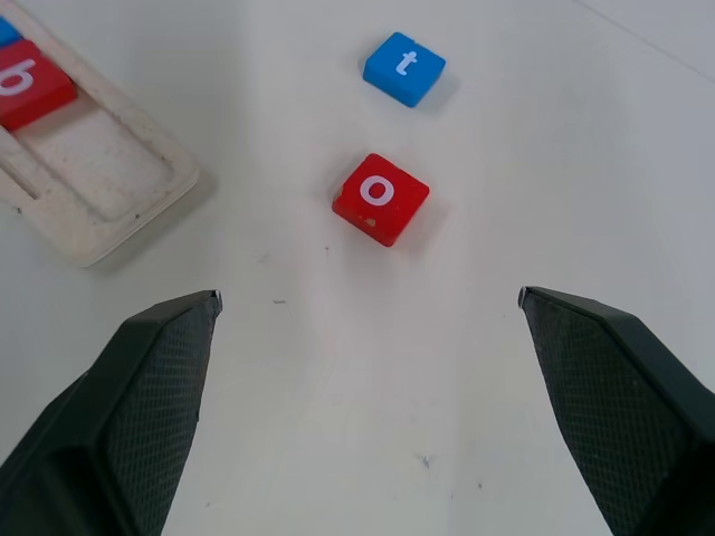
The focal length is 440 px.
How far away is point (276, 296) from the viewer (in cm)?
17.0

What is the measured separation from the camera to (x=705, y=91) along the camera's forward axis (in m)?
0.239

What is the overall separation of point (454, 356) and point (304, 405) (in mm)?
58

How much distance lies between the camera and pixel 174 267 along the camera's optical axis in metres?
0.171

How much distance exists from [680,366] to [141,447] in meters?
0.080

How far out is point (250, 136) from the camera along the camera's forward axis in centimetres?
19.8

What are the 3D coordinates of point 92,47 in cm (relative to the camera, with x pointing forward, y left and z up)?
(20.9, 12.4, 10.6)

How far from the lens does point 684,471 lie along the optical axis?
5.7 cm

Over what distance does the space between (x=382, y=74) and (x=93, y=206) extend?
5.54 inches

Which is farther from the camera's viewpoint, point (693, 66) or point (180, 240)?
point (693, 66)

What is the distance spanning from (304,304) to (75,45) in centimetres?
17.0

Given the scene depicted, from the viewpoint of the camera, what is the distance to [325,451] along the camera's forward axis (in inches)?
5.83

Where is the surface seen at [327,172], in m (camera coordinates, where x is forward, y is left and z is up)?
(0.194, 0.010, 0.042)

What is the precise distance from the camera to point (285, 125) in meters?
0.203

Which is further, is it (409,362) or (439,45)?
(439,45)

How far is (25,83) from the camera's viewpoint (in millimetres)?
189

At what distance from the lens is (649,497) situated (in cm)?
6.1

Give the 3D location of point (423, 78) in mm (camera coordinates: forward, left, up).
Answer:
(209, -35, 90)

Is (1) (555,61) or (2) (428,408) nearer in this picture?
(2) (428,408)

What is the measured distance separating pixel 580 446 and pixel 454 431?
81mm
